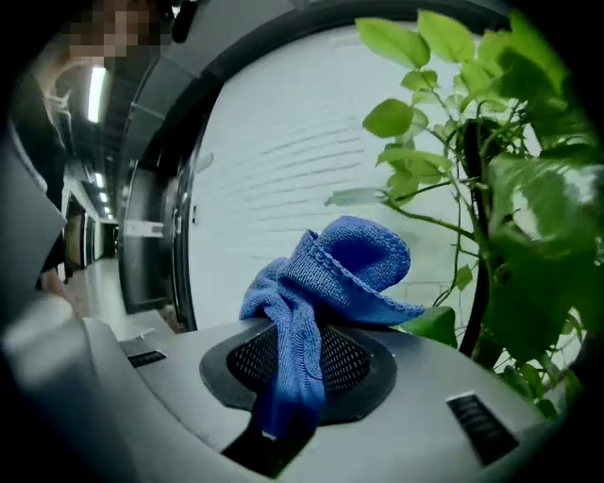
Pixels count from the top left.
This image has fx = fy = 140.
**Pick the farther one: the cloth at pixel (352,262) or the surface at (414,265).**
surface at (414,265)

